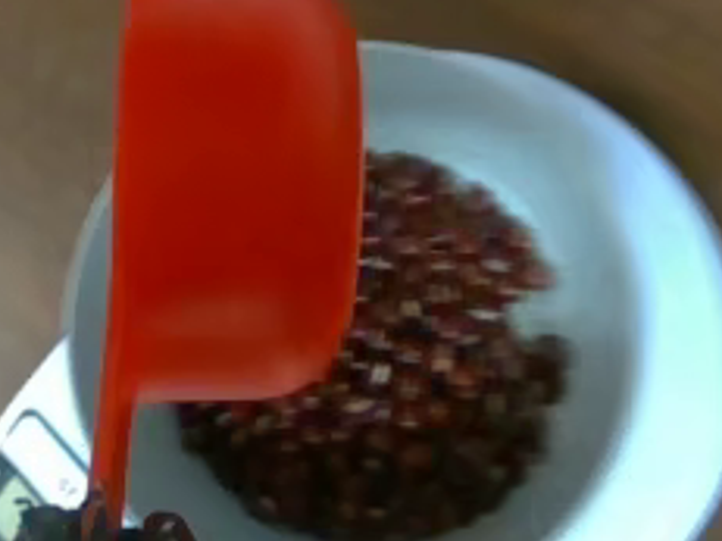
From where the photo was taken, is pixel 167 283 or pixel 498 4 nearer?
pixel 167 283

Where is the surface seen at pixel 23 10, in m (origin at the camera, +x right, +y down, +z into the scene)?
(-0.121, -0.094, 0.348)

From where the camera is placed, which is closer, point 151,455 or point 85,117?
point 151,455

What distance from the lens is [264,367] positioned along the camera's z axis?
10.9 cm

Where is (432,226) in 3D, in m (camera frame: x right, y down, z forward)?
(0.016, -0.011, 0.253)

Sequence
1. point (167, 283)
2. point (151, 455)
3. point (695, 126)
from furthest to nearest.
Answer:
point (695, 126)
point (151, 455)
point (167, 283)

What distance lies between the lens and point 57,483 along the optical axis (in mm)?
290

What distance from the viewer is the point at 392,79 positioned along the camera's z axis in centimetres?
22.9

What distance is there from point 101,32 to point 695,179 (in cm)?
18.9

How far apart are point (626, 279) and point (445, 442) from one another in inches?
2.14

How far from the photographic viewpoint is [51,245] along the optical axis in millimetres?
328

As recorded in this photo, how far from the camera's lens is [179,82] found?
0.103m

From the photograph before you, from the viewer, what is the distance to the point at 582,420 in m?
0.233

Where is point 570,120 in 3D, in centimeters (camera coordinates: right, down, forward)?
(4.8, -3.6, 25.5)

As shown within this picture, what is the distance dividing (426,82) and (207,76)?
0.128 meters

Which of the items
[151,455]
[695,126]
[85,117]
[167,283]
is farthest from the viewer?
[85,117]

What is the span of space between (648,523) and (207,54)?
0.174 metres

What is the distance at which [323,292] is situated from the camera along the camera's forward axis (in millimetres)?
108

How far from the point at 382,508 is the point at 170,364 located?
148 mm

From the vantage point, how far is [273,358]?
0.108 metres

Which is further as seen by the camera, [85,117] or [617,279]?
[85,117]

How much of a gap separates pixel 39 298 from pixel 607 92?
0.184m

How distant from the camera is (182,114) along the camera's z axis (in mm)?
102
